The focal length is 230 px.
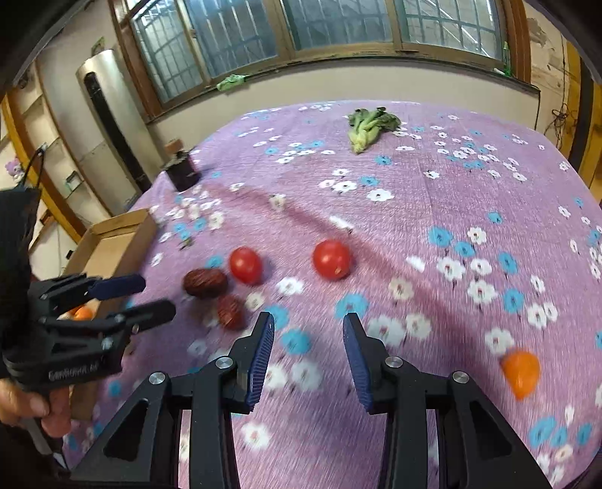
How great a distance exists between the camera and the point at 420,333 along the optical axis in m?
0.138

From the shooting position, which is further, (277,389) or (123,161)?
(123,161)

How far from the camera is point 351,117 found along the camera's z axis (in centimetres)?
38.1

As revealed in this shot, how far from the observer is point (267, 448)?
0.361ft

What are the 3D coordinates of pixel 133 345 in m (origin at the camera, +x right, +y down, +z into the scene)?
(-0.179, 0.089, 0.178)

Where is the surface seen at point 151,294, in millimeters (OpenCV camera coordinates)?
(-176, 40, 218)

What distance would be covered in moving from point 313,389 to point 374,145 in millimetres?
328

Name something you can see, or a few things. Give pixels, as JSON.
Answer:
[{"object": "orange fruit", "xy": [520, 372]}, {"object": "windows", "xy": [319, 26]}]

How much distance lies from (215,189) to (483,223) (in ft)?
1.125

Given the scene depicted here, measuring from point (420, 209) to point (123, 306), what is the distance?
357 mm

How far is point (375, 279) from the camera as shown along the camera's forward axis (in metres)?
0.171

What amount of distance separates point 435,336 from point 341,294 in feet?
0.252

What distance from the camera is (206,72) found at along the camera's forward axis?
111.4 cm

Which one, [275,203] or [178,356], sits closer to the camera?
[178,356]

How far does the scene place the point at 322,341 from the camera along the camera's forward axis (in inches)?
6.00

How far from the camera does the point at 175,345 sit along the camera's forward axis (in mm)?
171

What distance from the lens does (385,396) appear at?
0.210 ft

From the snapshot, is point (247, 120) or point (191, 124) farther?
point (191, 124)
